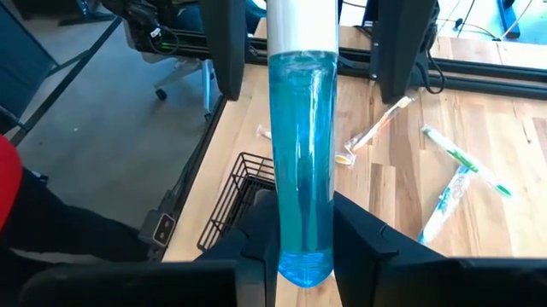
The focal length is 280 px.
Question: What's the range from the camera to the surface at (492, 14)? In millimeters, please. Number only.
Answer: 2096

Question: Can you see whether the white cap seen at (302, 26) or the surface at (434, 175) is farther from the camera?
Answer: surface at (434, 175)

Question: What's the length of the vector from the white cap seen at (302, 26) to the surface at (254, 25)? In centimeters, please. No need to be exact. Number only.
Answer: 75

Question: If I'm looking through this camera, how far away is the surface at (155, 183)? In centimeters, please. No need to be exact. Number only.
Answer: 146

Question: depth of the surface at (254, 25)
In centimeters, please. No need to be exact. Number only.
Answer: 75

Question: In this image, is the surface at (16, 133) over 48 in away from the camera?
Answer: Yes

